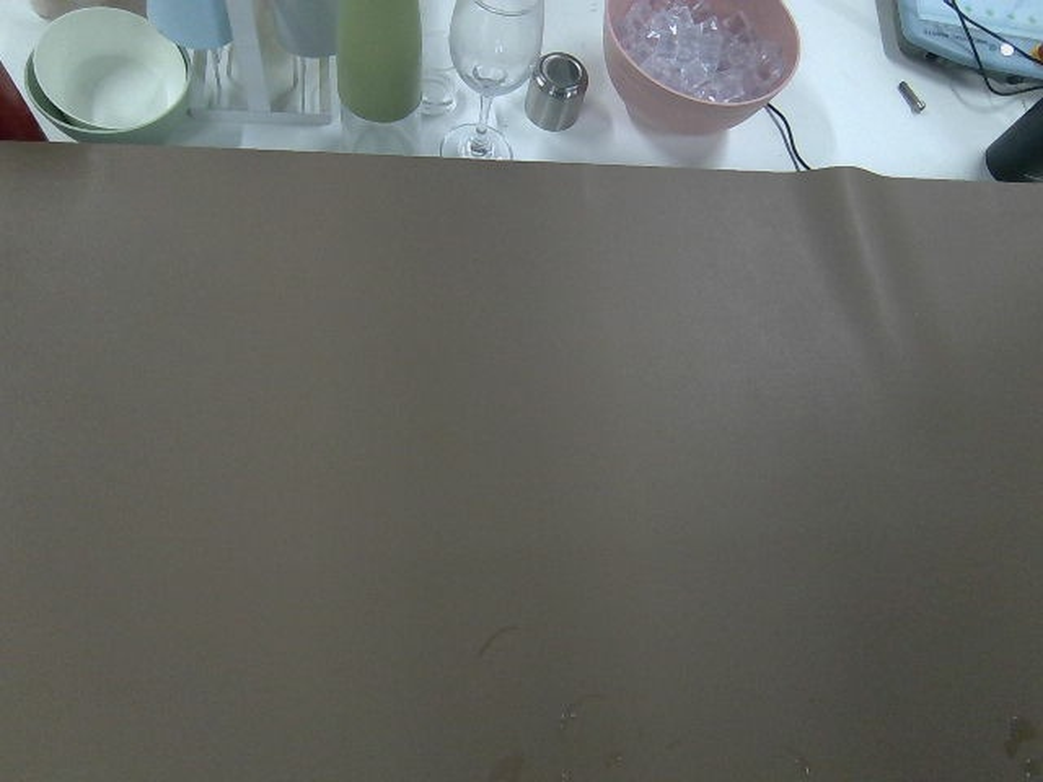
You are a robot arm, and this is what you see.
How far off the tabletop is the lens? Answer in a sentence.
It's 50.5 cm up.

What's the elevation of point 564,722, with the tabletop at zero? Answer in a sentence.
It's 0.0 cm up.

